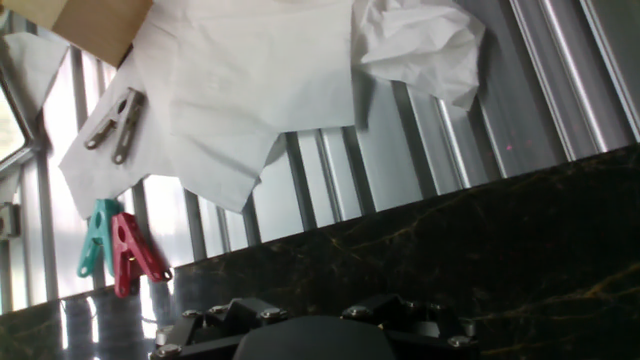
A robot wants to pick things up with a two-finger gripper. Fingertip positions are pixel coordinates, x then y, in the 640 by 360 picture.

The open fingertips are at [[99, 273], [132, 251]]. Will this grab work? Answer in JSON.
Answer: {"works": false, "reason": "too_narrow"}

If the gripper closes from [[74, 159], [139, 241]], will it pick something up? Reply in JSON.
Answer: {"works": false, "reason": "finger_hits_object"}

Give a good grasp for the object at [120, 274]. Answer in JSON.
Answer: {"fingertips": [[98, 305], [149, 188]]}

